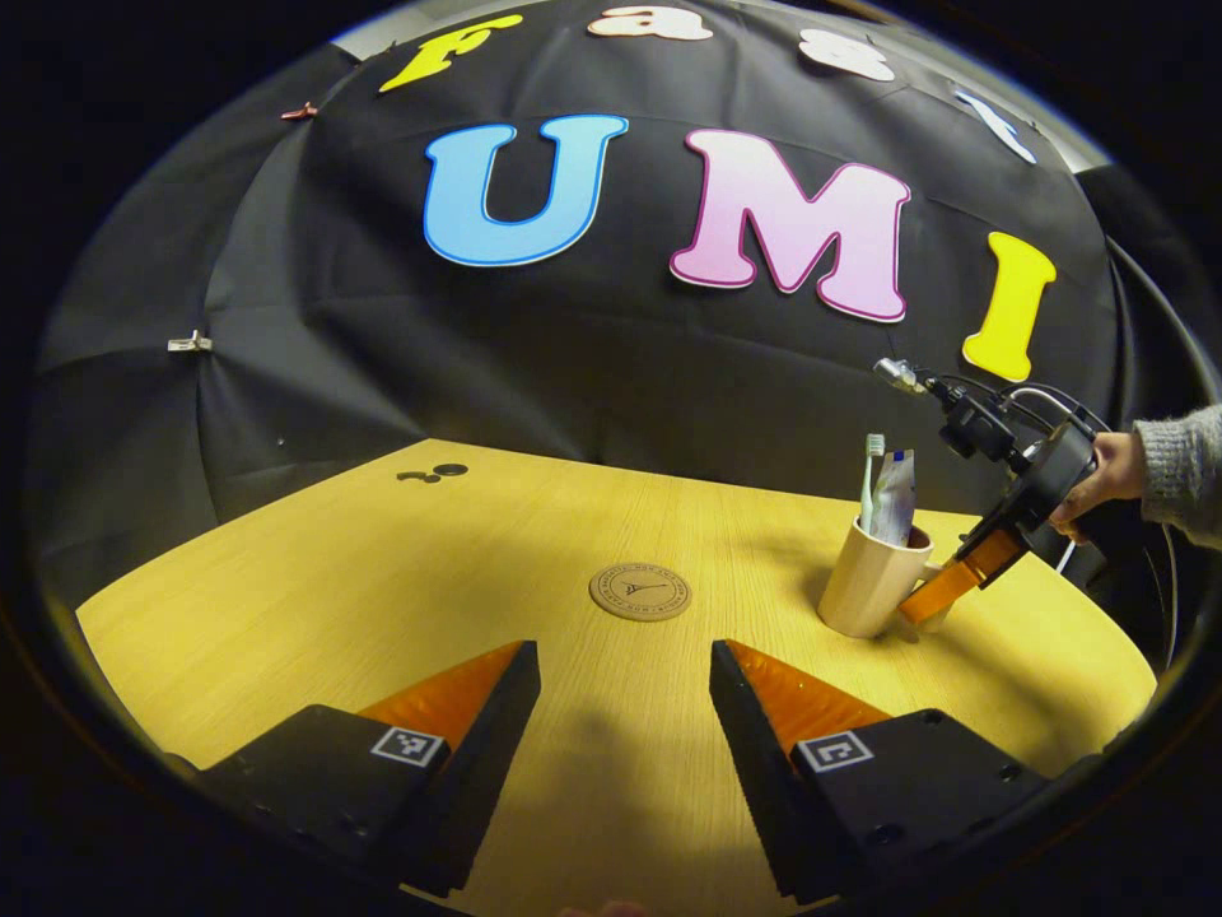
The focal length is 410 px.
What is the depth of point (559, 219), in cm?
46.5
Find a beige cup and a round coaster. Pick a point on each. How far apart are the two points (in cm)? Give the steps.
Beige cup: at (878, 571), depth ~ 26.8 cm
Round coaster: at (635, 590), depth ~ 34.3 cm
Difference across the image ~ 19.2 cm
Depth difference = 34.3 - 26.8 = 7.5 cm
Distance = sqrt(difference across the image**2 + depth difference**2) = sqrt(19.2**2 + 7.5**2) = 20.6 cm
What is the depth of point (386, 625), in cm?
24.5
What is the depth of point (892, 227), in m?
0.408
